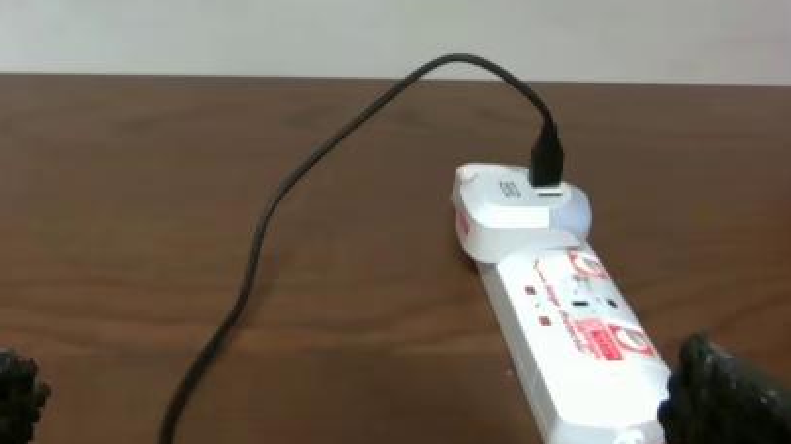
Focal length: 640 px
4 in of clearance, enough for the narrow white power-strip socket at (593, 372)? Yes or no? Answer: Yes
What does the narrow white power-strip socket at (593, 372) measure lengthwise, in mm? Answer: 148 mm
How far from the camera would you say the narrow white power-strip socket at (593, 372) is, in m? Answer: 0.279 m
